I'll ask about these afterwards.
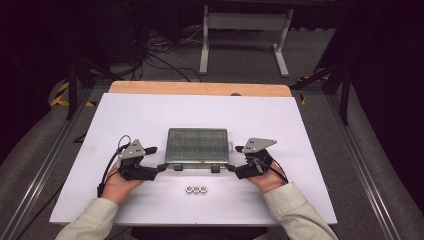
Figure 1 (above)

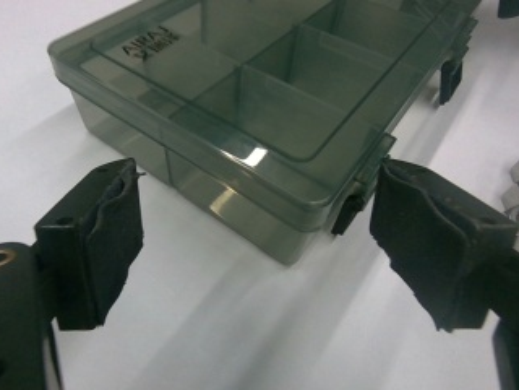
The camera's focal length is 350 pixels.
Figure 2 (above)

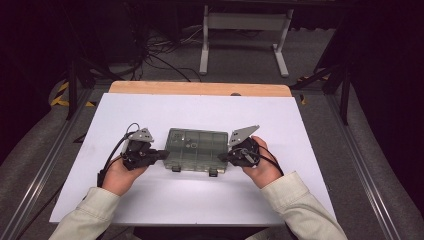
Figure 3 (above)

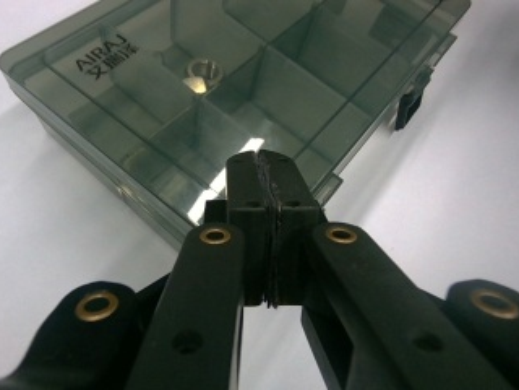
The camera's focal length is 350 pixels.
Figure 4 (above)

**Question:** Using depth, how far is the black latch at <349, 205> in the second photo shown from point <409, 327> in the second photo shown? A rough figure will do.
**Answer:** 49 mm.

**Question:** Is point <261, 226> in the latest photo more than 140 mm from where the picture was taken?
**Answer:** No.

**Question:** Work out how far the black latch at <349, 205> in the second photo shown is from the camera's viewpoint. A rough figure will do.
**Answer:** 135 mm.

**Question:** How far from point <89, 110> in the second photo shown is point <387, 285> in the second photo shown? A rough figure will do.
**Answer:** 149 mm.

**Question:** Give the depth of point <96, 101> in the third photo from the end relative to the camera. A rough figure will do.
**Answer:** 140 mm.

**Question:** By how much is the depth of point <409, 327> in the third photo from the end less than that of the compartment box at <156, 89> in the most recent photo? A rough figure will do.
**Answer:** 23 mm.

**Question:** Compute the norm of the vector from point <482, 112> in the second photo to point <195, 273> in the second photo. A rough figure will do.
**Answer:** 196 mm.

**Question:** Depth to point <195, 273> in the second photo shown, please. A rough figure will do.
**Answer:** 136 mm.

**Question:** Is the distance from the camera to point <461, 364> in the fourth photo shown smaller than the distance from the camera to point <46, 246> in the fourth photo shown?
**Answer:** Yes.

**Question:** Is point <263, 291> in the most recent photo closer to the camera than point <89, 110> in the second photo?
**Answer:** Yes.

